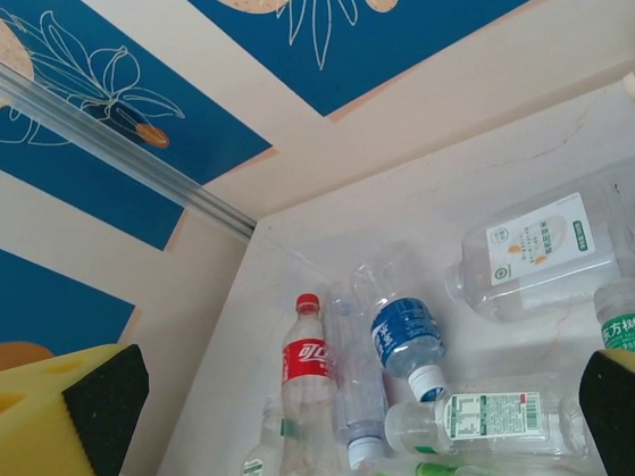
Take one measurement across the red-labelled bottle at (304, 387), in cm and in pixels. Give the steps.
Physical size ~ 5.5 cm
Edge pixels: (282, 387), (332, 387)
Size in pixels = 332 - 282 = 50 px
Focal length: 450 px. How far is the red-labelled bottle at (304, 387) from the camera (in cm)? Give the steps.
Distance from the camera = focal length * physical size / size in pixels = 450 * 5.5 / 50 = 49.5 cm
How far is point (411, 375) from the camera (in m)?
0.396
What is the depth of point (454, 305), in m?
0.455
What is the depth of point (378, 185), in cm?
67.0
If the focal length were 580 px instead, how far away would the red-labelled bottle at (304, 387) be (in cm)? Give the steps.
Distance from the camera = focal length * physical size / size in pixels = 580 * 5.5 / 50 = 63.8 cm
